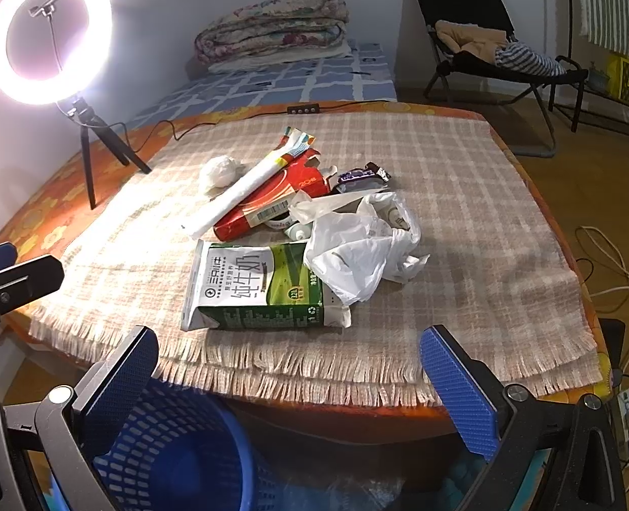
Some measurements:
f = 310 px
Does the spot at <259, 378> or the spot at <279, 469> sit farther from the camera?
The spot at <279, 469> is more distant.
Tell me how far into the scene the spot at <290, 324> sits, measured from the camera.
That's 25.2 cm.
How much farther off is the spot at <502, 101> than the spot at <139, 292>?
Something like 107.9 cm.
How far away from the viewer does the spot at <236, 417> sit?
About 25.8 cm.
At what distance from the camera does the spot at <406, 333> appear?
It's 24.7 cm away.
